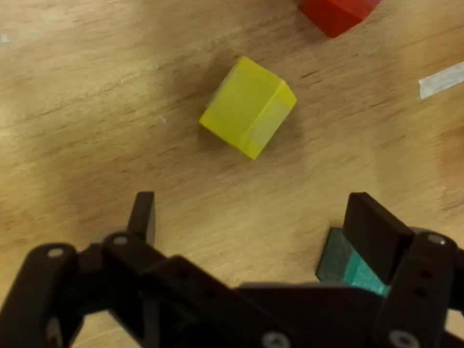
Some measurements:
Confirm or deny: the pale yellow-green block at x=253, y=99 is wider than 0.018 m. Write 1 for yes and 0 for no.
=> 1
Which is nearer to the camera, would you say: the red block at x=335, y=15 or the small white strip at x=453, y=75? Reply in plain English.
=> That's the red block.
